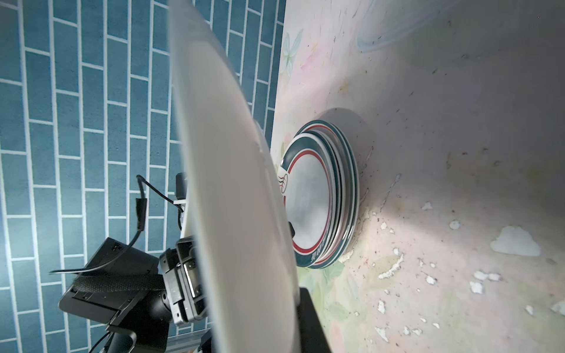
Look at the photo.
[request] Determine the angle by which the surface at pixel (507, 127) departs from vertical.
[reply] ~90 deg
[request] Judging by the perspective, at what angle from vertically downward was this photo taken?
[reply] ~67 deg
